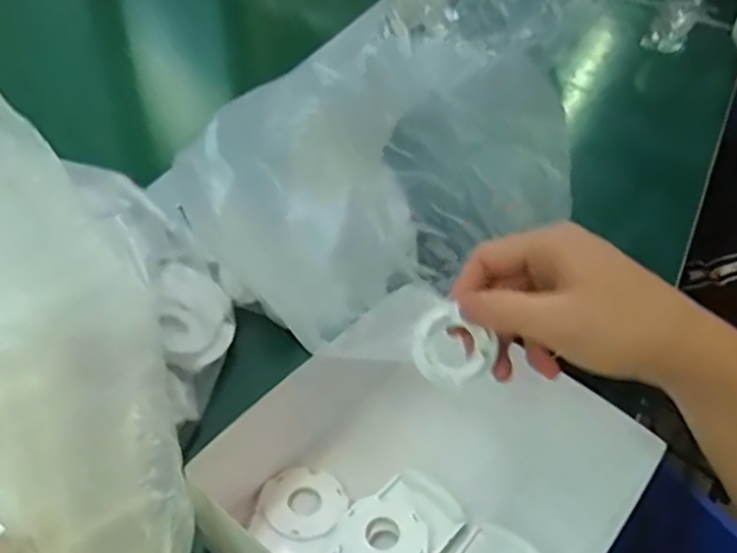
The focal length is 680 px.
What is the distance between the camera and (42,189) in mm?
420

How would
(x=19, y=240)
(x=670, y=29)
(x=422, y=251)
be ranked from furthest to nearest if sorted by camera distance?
(x=670, y=29) → (x=422, y=251) → (x=19, y=240)

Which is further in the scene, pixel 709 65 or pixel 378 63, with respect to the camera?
pixel 709 65

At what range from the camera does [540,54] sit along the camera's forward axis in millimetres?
961

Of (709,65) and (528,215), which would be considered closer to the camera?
(528,215)

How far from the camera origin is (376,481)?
0.51 m

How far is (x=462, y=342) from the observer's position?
363 millimetres

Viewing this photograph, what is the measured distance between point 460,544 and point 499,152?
26.5 cm

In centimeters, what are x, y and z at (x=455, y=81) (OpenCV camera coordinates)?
(5.2, -10.9, 41.6)

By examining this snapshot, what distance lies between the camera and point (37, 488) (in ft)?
1.03

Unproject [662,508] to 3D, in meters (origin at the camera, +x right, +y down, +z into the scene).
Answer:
(0.285, 0.224, 0.615)

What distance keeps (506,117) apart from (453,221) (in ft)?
0.26

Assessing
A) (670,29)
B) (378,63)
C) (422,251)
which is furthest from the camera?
(670,29)

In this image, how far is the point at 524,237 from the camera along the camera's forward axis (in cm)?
33.9

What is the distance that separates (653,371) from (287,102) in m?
0.25

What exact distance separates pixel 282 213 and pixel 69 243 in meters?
0.12

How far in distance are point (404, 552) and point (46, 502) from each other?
0.21 meters

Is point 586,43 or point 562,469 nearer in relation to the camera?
point 562,469

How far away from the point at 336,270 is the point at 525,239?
10.4 cm

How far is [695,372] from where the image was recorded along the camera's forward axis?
0.31m

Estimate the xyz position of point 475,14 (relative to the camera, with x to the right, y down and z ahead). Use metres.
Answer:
(0.141, -0.323, 0.927)

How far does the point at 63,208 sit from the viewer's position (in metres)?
0.41

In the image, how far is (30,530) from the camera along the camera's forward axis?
0.30m
